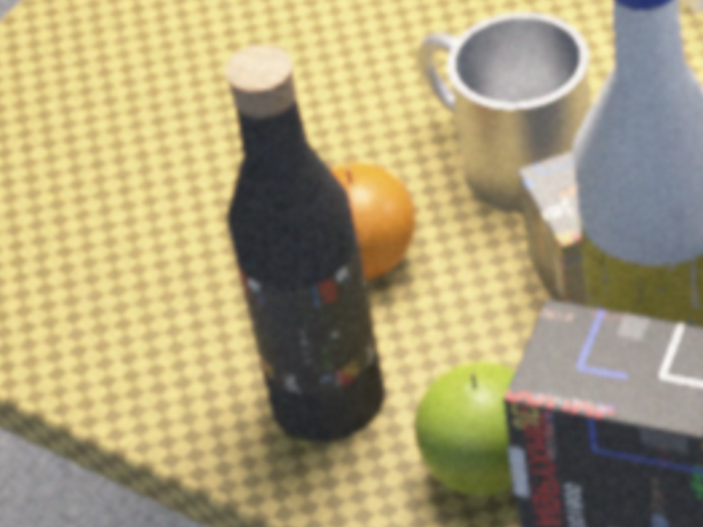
Operator: Report the depth value at the surface at <674, 434>.
Robot: 112 cm.
Operator: Please tell me the depth of the surface at <455, 108> as seen from the camera.
Robot: 145 cm.
Operator: which one is more distant the surface at <437, 151> or the surface at <600, 148>
Robot: The surface at <437, 151>.
Operator: distance camera the box at <632, 485>
Robot: 116 cm.
Operator: From where the camera stands, is the surface at <30, 472> or the bottle at <658, 164> closer?
Robot: The bottle at <658, 164>.
